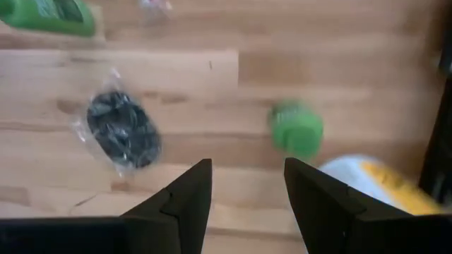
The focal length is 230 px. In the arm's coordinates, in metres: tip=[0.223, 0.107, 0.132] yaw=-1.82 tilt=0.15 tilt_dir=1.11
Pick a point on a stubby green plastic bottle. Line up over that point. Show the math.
Stubby green plastic bottle: at (295, 130)
Spot straight below the gripper: (260, 101)
Error right in the image ≈ 0.025 m
Error up in the image ≈ 0.002 m
Image right, in the arm's axes = (cos(yaw), sin(yaw)) = (cos(-1.82), sin(-1.82)) = (-0.247, -0.969)
Image up, in the arm's axes = (-sin(yaw), cos(yaw)) = (0.969, -0.247)
Move = error right × image right + error up × image up = 0.025 × (-0.247, -0.969) + 0.002 × (0.969, -0.247) = (-0.004, -0.025) m
New position = tip + move = (0.223, 0.107) + (-0.004, -0.025) = (0.219, 0.082) m
Length of the move = √((-0.004)² + (-0.025)²) = 0.025 m
Lined up to begin with (within 0.02 m)? 0.025 ≥ 0.02, so no
